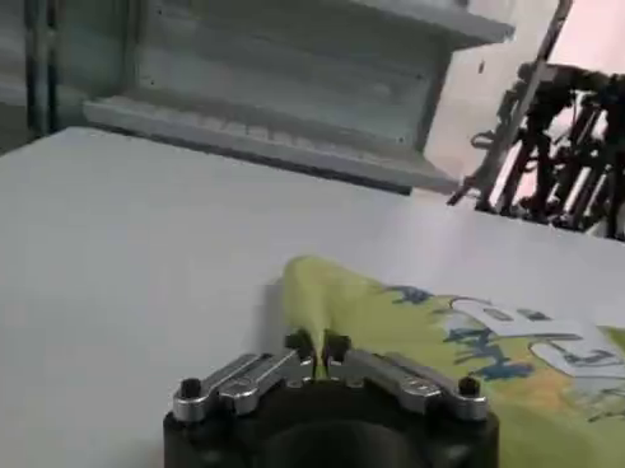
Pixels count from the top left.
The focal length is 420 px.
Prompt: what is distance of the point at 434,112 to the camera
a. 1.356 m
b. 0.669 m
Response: a. 1.356 m

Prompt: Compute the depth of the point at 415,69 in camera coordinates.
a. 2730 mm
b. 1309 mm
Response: b. 1309 mm

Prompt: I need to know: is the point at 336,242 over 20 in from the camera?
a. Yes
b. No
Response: b. No

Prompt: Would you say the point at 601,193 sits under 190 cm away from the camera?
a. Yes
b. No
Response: a. Yes

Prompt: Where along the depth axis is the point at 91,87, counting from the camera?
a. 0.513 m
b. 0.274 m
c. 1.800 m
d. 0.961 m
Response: d. 0.961 m

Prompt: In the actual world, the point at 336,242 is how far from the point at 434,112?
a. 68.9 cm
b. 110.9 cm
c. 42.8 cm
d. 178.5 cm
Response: b. 110.9 cm

